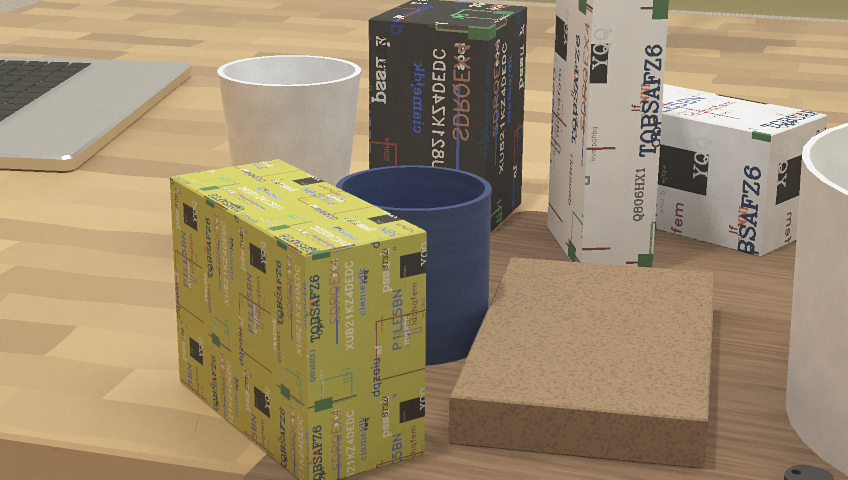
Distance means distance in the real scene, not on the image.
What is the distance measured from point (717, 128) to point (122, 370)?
0.368 meters

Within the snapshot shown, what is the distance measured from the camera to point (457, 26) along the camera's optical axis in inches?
33.05

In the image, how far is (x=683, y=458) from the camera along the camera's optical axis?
60.3cm

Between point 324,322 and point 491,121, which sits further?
point 491,121

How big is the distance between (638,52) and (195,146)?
0.400 m

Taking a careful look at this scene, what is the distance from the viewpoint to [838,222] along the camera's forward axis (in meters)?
0.580

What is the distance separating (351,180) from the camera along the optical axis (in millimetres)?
724

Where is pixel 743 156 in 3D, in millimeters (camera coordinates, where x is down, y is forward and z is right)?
(-47, 841, 181)

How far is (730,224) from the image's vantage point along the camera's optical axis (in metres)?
0.857

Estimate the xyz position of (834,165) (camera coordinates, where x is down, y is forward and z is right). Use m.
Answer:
(-0.034, 0.672, 0.186)

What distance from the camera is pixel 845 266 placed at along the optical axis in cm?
58.0

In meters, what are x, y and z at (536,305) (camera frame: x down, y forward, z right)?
(0.031, 0.713, 0.054)

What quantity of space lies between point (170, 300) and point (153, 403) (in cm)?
12.7

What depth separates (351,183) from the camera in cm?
72.5

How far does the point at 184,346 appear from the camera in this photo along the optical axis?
2.190ft

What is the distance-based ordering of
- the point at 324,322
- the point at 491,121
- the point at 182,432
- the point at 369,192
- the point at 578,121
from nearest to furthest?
the point at 324,322 → the point at 182,432 → the point at 369,192 → the point at 578,121 → the point at 491,121

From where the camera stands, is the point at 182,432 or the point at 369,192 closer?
the point at 182,432

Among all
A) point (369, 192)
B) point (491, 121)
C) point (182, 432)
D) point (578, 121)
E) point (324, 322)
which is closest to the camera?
point (324, 322)

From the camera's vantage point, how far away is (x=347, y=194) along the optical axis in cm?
62.5

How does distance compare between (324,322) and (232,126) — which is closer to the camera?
(324,322)

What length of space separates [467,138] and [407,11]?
8.7 cm

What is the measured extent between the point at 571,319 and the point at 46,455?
0.245m

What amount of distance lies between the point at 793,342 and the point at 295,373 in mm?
218
